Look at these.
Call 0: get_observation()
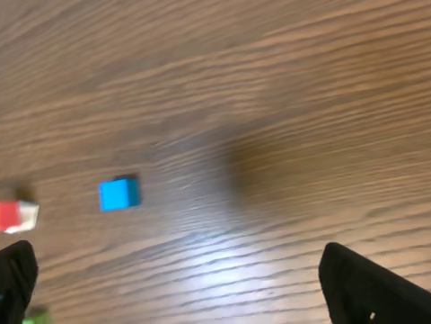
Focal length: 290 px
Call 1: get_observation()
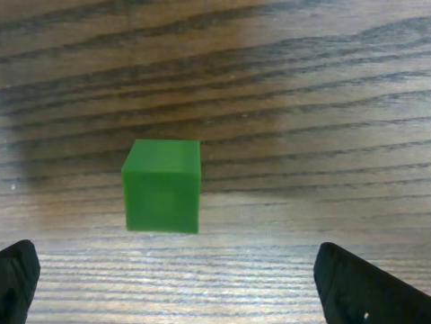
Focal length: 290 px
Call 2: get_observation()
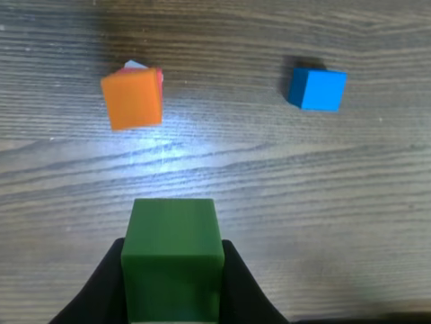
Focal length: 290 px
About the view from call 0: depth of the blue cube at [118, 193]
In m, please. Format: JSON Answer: {"estimate_m": 0.264}
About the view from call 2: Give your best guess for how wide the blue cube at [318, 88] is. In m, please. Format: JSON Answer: {"estimate_m": 0.036}
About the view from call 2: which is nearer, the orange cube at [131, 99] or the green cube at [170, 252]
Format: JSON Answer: {"estimate": "green cube"}
